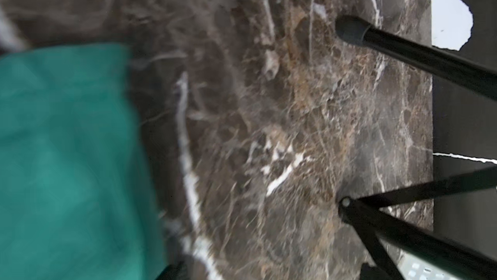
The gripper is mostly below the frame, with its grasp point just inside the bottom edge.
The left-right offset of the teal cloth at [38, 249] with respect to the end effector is 9.0 cm left.
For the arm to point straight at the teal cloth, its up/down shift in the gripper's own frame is 0.8 cm up.
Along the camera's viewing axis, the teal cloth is 9.7 cm out.
